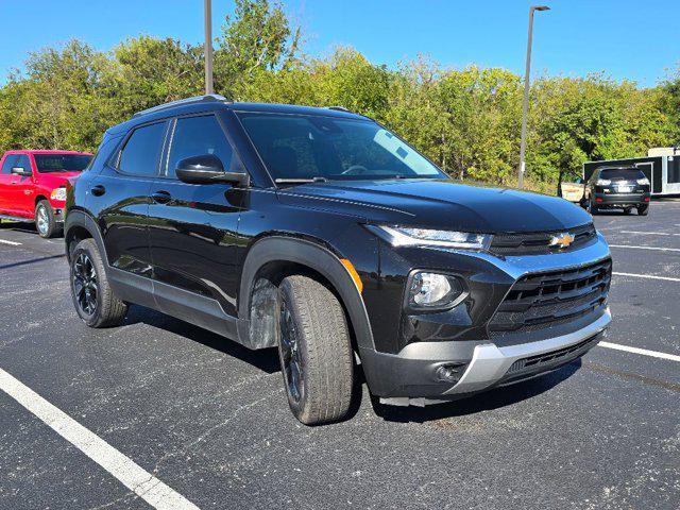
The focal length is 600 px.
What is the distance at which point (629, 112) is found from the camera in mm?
43750

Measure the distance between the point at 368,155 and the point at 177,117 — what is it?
1364 millimetres

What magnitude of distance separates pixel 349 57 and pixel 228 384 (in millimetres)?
45528

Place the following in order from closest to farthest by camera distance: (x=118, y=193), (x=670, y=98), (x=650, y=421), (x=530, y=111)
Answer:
(x=650, y=421) → (x=118, y=193) → (x=530, y=111) → (x=670, y=98)

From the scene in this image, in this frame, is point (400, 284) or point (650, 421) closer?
point (400, 284)

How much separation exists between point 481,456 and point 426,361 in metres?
0.65

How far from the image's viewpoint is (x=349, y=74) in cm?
2314

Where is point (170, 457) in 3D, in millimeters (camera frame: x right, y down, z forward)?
(-811, 968, 2873)

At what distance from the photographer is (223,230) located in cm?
343

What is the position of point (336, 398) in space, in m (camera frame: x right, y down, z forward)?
(-0.02, 0.72, 3.01)

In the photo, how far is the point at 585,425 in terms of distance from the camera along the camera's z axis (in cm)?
320

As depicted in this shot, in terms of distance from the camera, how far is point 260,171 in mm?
3383

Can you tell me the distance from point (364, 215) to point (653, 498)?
1.70 meters

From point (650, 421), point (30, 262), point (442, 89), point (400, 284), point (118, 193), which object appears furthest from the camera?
point (442, 89)

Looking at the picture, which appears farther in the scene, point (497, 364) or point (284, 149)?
point (284, 149)

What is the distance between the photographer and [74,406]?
349 cm

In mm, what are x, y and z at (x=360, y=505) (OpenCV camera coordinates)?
(85, 1022, 2453)

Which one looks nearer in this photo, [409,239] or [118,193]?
[409,239]

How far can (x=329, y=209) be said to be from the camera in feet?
9.50

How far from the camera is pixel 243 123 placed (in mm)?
3676

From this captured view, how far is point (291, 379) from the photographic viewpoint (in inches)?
128

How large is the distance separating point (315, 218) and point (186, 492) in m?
1.35

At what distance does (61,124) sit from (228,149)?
1249 inches
